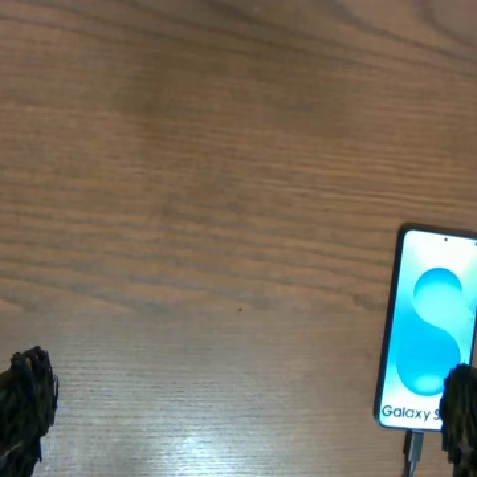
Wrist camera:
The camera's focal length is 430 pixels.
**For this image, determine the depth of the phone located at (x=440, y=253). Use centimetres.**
34.2 cm

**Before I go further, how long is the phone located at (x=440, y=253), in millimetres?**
161 mm

